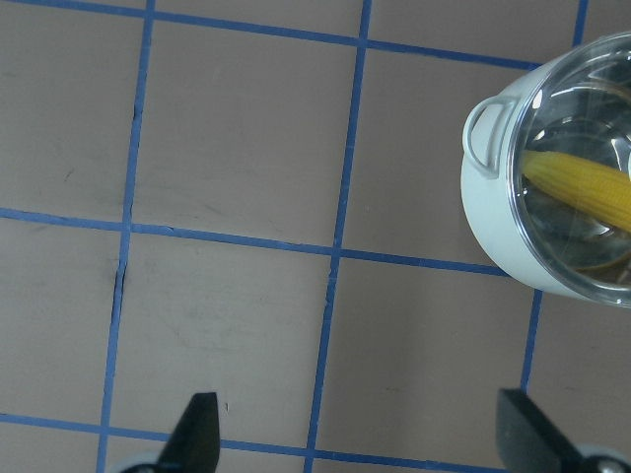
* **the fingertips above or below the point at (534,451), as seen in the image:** above
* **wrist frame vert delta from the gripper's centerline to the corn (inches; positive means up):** +3
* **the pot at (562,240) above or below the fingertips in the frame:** above
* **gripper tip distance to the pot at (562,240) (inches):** 16
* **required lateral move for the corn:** right
